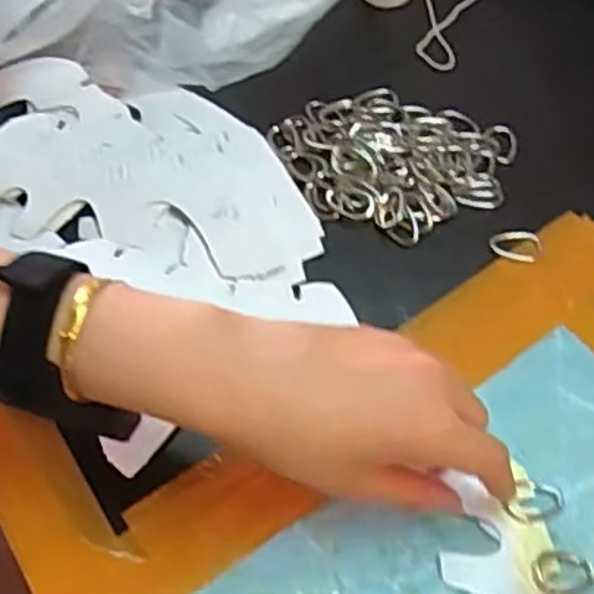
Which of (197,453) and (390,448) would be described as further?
(197,453)

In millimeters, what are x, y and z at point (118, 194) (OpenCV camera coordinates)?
(-108, -62, 489)

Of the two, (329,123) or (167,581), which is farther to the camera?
(329,123)

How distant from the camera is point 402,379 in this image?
1.104 feet

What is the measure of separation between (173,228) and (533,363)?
21.2cm

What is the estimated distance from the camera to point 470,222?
500mm

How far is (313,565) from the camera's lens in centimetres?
39.4

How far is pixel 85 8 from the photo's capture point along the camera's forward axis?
20.80 inches

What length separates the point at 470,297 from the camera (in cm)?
47.5

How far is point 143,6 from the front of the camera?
0.555 metres

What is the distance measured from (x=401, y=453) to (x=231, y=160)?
242 mm

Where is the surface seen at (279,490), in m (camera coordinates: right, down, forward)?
(-0.009, 0.094, 0.412)

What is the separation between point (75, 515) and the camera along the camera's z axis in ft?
1.311

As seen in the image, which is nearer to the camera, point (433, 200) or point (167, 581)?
point (167, 581)

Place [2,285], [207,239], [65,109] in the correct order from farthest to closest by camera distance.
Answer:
[65,109] → [207,239] → [2,285]

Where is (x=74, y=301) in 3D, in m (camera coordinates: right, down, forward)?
(-0.092, 0.002, 0.334)

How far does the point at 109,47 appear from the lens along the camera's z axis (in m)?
0.545

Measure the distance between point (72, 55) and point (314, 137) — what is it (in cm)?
17.4

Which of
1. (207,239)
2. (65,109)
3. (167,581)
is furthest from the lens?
(65,109)

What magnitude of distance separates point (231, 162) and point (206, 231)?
0.192 ft

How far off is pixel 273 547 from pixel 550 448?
14.6cm

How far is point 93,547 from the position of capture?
0.394 meters

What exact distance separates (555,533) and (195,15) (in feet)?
1.326
